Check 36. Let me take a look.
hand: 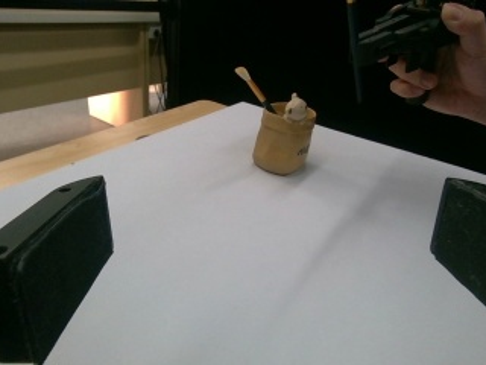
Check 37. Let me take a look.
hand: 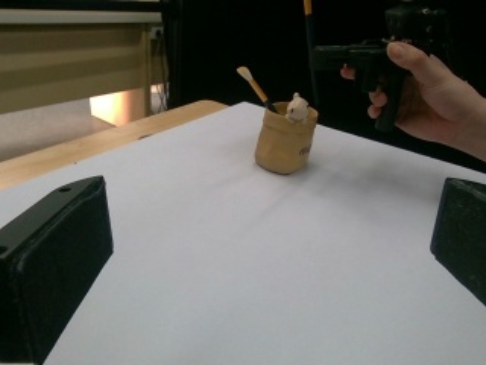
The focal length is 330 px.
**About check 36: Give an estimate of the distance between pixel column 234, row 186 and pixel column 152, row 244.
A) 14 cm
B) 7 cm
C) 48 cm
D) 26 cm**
A

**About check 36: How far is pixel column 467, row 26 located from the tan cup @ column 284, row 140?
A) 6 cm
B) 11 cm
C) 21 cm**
C

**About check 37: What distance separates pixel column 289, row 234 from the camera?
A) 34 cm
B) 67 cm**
A

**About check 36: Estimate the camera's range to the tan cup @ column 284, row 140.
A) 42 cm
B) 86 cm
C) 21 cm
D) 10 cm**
A

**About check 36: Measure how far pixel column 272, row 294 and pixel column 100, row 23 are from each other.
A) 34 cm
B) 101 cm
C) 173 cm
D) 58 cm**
C

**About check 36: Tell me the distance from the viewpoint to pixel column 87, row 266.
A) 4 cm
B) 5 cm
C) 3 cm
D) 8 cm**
D

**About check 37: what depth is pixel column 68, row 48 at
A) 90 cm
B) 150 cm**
B

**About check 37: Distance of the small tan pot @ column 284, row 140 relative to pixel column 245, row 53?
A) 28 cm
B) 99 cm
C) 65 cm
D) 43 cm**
B

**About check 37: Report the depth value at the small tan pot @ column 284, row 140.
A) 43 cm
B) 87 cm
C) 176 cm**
A

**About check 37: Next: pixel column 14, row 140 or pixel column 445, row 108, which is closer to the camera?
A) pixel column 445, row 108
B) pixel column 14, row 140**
A

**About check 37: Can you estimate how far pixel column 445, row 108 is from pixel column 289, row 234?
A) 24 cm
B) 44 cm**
A

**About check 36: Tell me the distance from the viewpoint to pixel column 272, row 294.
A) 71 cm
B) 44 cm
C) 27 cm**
C

